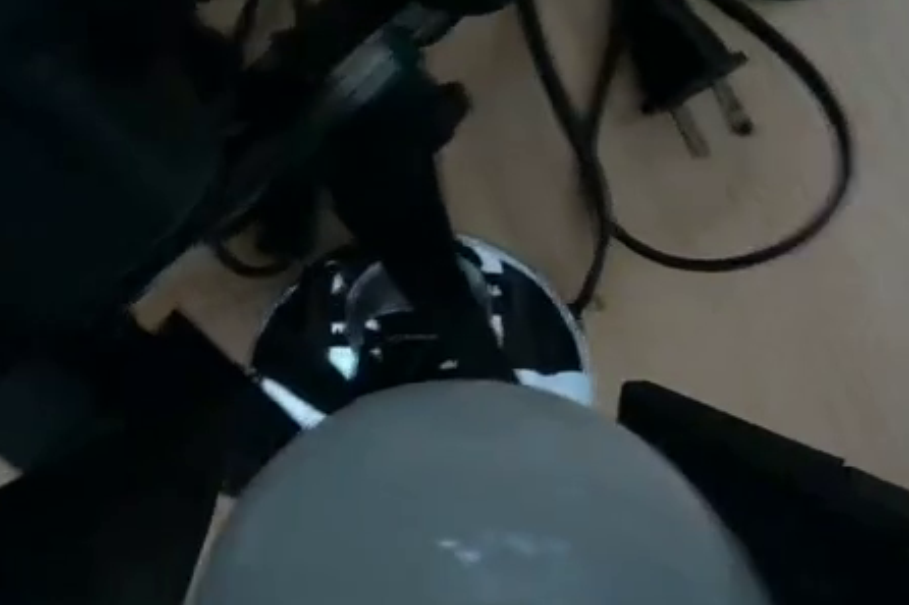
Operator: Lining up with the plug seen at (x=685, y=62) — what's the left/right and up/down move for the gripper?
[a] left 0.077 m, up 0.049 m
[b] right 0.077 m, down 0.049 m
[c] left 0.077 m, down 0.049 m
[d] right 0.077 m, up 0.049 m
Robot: d
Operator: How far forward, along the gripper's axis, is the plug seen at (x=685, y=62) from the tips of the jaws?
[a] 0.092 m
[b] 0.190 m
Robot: a
